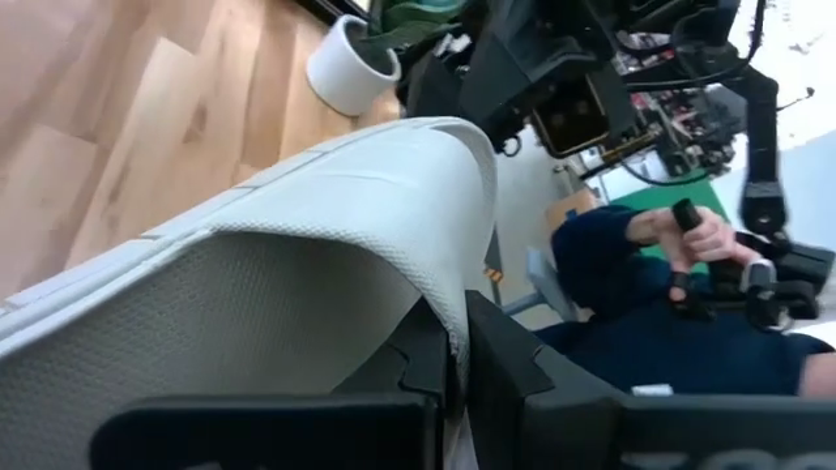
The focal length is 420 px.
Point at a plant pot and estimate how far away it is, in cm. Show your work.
Position in the image: (349, 82)
Edges: (322, 40), (378, 96)
Size in the image = √((378 - 322)² + (96 - 40)²) = 79 px
Real size ≈ 9.0 cm
Distance = focal length · real size / size in the image = 420 · 9.0 / 79 = 47.8 cm
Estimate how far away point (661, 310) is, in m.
0.859
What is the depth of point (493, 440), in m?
0.073
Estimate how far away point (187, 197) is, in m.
0.345
